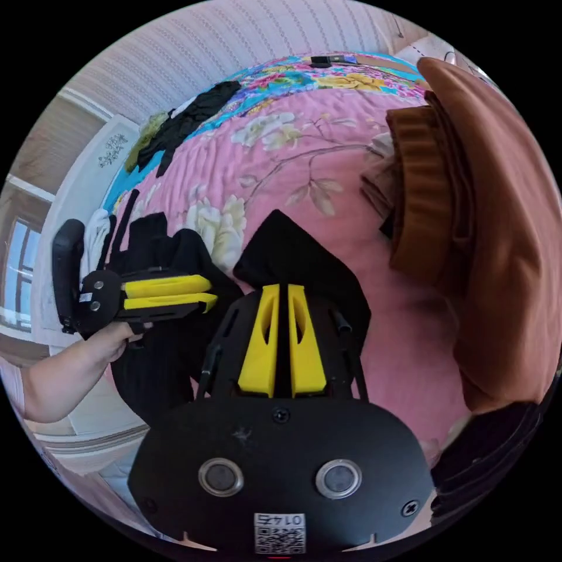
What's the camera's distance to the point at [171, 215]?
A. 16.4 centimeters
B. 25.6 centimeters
B
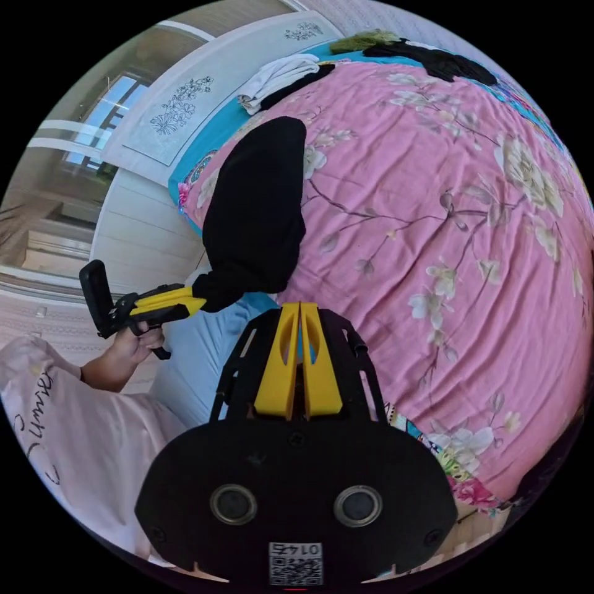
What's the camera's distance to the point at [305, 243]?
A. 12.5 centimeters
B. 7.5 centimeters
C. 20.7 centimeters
C
